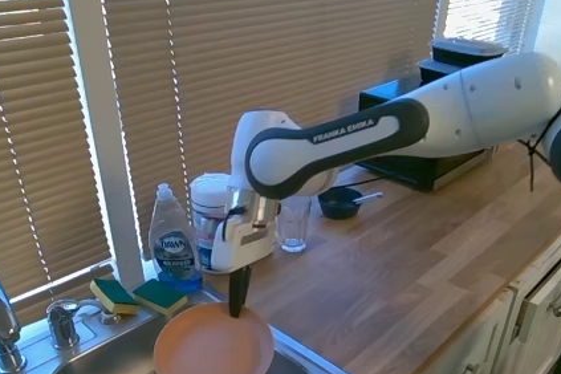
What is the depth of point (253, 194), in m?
0.863
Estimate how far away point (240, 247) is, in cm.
85.4
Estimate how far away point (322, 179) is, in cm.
81.3
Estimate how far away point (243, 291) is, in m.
0.928
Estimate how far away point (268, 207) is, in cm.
87.8
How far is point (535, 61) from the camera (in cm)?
66.1
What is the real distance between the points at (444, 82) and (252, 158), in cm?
27.7
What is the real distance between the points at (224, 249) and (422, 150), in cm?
32.4
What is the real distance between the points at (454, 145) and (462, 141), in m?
0.011
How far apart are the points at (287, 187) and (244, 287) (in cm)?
24.8
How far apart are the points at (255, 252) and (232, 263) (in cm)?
9.7
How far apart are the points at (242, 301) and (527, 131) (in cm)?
51.2
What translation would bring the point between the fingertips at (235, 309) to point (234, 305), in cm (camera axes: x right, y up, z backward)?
-0.2, 0.8, 0.9
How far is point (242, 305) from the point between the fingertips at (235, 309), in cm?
1.6
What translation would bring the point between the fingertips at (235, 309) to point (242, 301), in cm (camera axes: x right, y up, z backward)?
1.2, 1.5, 1.2
